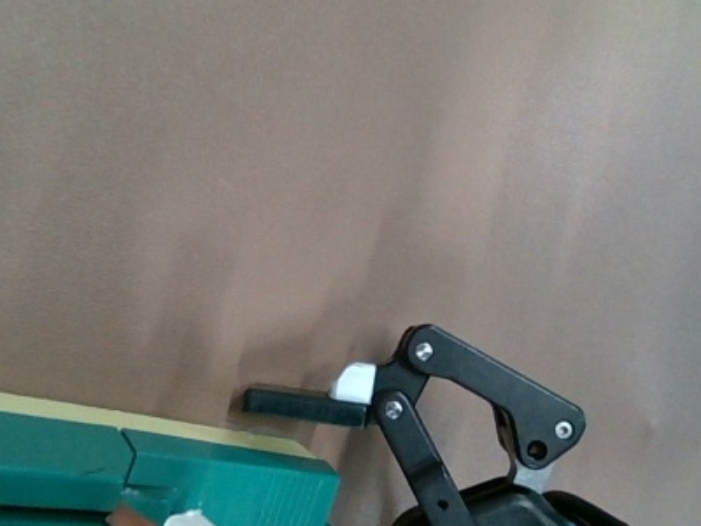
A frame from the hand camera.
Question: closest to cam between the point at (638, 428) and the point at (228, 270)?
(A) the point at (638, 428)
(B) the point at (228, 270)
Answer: B

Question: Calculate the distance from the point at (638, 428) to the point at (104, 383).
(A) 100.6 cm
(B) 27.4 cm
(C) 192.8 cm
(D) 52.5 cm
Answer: B

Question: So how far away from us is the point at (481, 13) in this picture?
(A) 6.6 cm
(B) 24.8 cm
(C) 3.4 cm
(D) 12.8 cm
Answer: B

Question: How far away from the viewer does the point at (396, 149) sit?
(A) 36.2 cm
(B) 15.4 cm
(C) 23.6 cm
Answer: C

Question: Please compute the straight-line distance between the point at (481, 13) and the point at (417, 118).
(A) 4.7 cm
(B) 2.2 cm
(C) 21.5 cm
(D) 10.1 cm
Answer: A

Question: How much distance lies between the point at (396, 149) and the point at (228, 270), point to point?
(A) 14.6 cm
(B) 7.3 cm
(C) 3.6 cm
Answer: B

